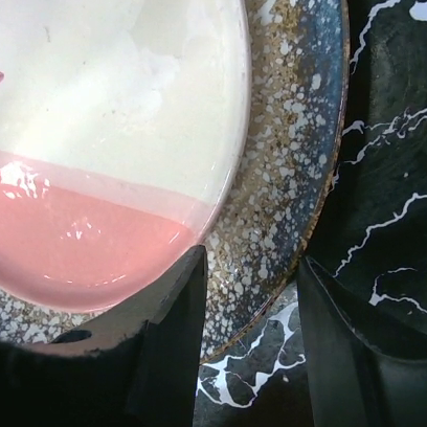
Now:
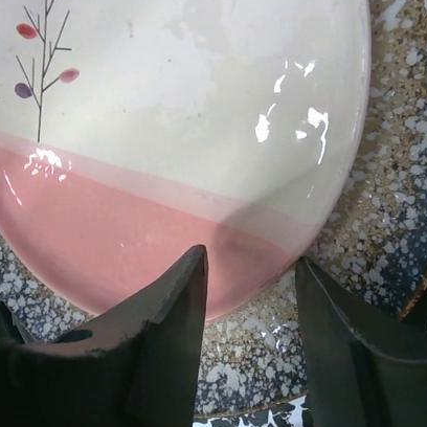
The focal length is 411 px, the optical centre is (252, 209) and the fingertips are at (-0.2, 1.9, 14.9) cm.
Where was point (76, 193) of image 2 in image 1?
[9, 189]
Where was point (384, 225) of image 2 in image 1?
[273, 197]
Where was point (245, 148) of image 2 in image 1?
[154, 140]
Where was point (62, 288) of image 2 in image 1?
[2, 281]
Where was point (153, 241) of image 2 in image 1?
[81, 229]
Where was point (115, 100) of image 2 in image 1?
[39, 101]
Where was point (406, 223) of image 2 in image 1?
[289, 193]
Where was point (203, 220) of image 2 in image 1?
[123, 207]
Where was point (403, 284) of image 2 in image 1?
[288, 246]
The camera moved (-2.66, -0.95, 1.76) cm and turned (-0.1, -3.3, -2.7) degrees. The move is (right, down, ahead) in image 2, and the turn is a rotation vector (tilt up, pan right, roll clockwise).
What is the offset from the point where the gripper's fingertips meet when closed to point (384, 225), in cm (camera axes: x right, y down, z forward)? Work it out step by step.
In image 1: (273, 197)
Lens distortion: small
Without the rotation = (273, 197) rotated by (0.1, 3.3, 2.7) degrees = (297, 198)
Parallax in x = 297 - 384 = -87 px
Pixels from centre = 297 - 252 = 45 px
Depth = (focal length × move right - pixels from centre × move ahead) / parallax = (411 × (-2.66) - 45 × 1.76) / (-87) = (-1093.26 - 79.2) / (-87) = -1172.46 / (-87) = 13.5 cm
Right of the camera = (x - centre x) × depth / focal length = (384 - 252) × 13.5 / 411 = 4.3 cm
Down from the camera = (y - centre y) × depth / focal length = (225 - 209) × 13.5 / 411 = 0.5 cm
From the fingertips = (right, down, depth) - fingertips = (4.3, 0.5, 13.5) - (-0.2, 1.9, 14.9) = (4.5, -1.4, -1.4) cm
Between the fingers? no
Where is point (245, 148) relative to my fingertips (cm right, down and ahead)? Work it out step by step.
In image 1: (154, 140)
Lens distortion: small
Without the rotation = (154, 140) rotated by (0.1, 3.3, 2.7) degrees = (182, 136)
Parallax in x = 182 - 245 = -63 px
Pixels from centre = 182 - 252 = -70 px
Depth = (focal length × move right - pixels from centre × move ahead) / parallax = (411 × (-2.66) - (-70) × 1.76) / (-63) = (-1093.26 - (-123.2)) / (-63) = -970.06 / (-63) = 15.4 cm
Right of the camera = (x - centre x) × depth / focal length = (245 - 252) × 15.4 / 411 = -0.3 cm
Down from the camera = (y - centre y) × depth / focal length = (148 - 209) × 15.4 / 411 = -2.3 cm
From the fingertips = (right, down, depth) - fingertips = (-0.3, -2.3, 15.4) - (-0.2, 1.9, 14.9) = (-0.1, -4.2, 0.5) cm
Between the fingers? no
